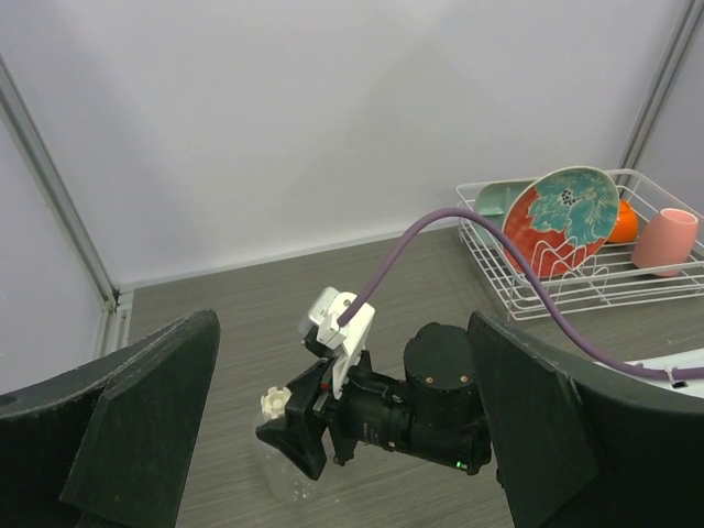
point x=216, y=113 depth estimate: 0.709 meters
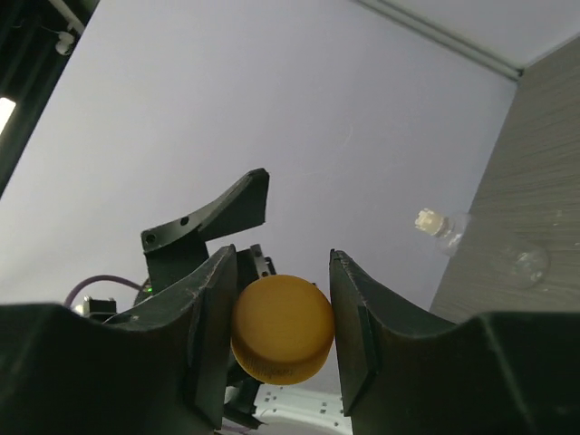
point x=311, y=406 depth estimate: 0.525 meters
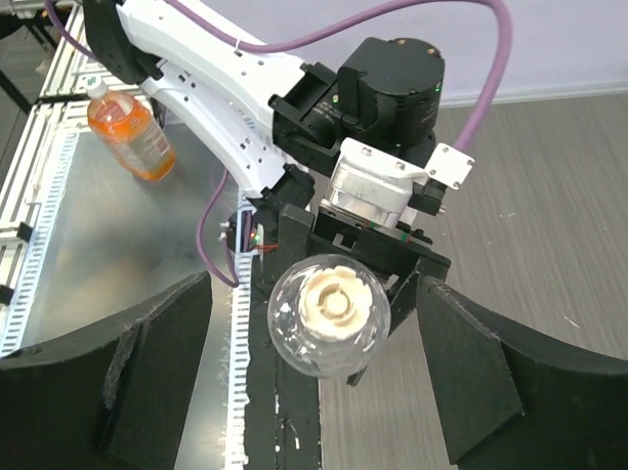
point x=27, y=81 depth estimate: 2.075 meters
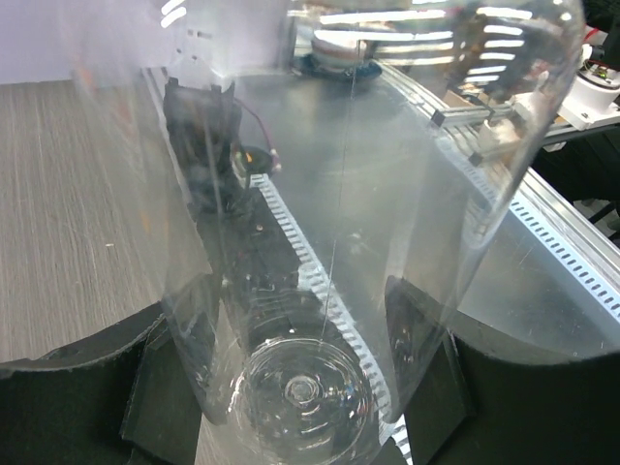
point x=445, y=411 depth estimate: 0.085 meters
